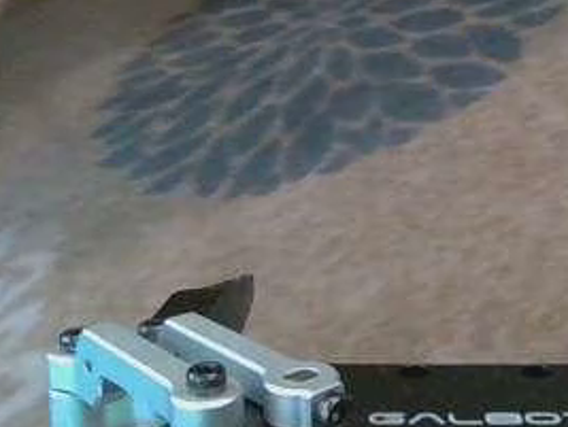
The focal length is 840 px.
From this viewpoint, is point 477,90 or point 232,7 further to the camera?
point 232,7

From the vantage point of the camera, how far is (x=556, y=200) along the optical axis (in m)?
0.378

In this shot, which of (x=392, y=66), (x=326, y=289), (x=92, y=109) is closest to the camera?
(x=326, y=289)

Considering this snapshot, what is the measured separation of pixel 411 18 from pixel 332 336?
270 millimetres

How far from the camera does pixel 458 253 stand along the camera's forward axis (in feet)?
1.261

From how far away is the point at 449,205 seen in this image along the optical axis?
41.0 centimetres

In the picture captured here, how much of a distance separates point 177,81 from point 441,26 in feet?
0.702

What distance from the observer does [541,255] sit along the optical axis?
35.9 cm

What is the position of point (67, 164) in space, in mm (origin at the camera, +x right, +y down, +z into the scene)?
(-150, -36, 617)

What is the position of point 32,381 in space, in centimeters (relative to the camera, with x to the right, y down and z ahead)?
(-12.2, 8.2, 45.3)

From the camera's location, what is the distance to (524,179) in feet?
1.305

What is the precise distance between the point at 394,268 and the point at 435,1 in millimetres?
250

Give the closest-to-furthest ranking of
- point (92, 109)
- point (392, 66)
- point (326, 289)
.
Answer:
point (326, 289)
point (392, 66)
point (92, 109)

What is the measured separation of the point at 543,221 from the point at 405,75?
175mm

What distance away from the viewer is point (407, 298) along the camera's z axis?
14.94 inches

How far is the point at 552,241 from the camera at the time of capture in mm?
362

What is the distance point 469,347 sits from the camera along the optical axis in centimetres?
34.3

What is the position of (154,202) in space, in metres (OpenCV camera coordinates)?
(-0.077, -0.007, 0.530)

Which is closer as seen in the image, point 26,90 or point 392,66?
point 392,66

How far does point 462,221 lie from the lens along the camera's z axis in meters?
0.397

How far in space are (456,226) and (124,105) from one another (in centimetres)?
33.6

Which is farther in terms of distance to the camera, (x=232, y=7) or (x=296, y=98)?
(x=232, y=7)

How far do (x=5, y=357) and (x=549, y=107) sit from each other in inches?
12.45
